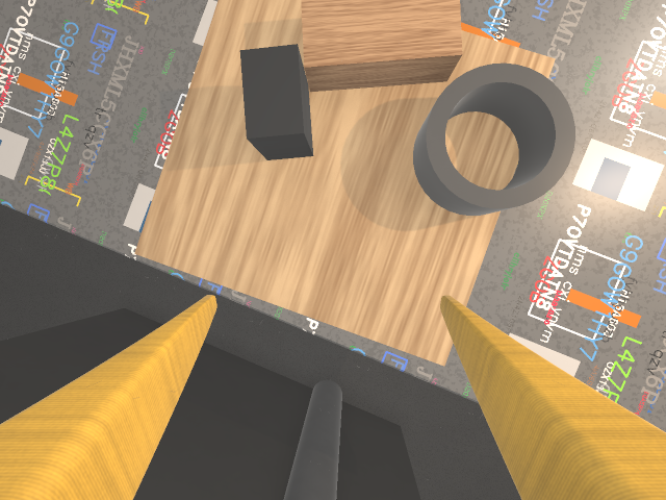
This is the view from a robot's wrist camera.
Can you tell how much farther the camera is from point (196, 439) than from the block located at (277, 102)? 35.0 cm
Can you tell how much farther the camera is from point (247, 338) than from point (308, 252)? 66.1 cm
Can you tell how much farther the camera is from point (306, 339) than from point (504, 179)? 66.1 cm
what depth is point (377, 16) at 23.6 cm
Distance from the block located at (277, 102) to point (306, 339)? 79.7 cm
